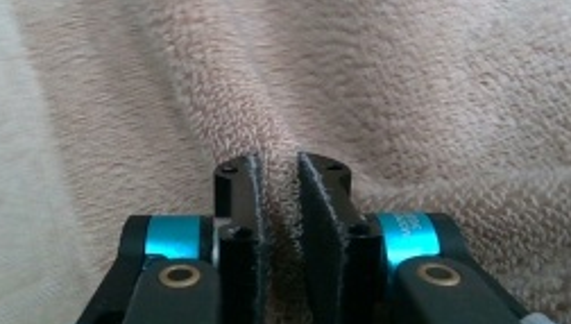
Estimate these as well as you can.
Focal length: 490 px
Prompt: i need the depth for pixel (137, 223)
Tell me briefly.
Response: That's 0.080 m.

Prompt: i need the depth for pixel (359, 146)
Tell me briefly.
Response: That's 0.124 m.

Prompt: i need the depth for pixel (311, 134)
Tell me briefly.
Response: That's 0.128 m.

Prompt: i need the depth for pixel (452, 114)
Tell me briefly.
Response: That's 0.121 m.

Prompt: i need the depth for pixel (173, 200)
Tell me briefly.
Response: That's 0.117 m.

